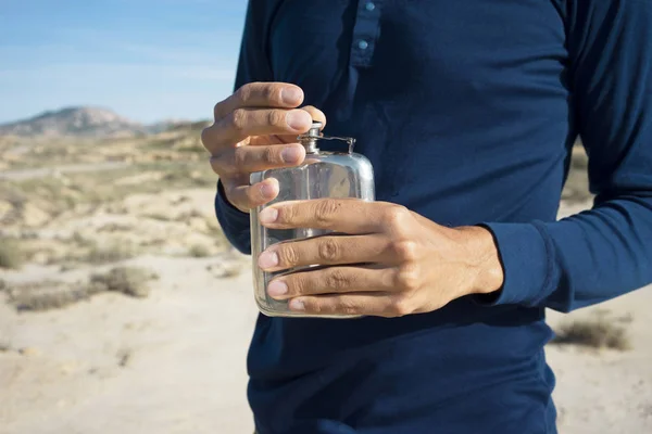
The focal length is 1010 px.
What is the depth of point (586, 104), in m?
0.878
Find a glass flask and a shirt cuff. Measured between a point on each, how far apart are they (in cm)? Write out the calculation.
Glass flask: pixel (306, 187), depth: about 80.0 cm
Shirt cuff: pixel (519, 265), depth: about 80.5 cm
Difference in the image plane: about 18.1 cm
Depth difference = 80.5 - 80.0 = 0.5 cm
Distance = sqrt(difference in the image plane^2 + depth difference^2) = sqrt(18.1^2 + 0.5^2) = 18.1 cm
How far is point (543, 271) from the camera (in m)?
0.819
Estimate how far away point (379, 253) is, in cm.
73.1
